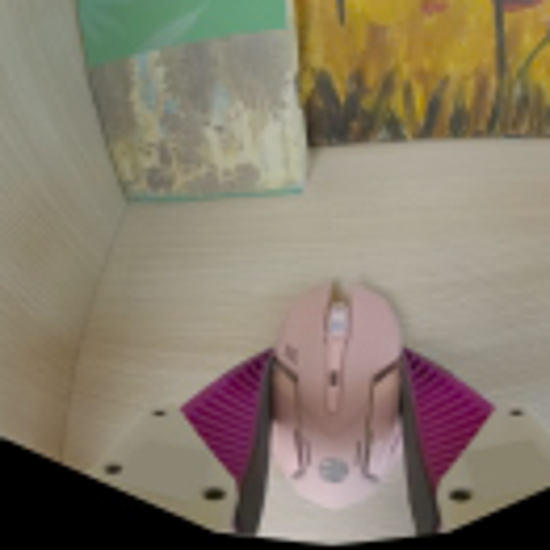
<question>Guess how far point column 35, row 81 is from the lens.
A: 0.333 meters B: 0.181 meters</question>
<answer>B</answer>
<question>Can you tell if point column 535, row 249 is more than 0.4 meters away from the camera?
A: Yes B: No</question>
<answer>B</answer>
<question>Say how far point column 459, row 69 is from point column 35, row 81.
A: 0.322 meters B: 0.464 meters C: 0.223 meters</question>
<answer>A</answer>
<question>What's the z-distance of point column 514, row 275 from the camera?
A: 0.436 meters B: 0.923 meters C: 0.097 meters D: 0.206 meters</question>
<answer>D</answer>
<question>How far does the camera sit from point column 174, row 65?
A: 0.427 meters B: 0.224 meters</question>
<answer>B</answer>
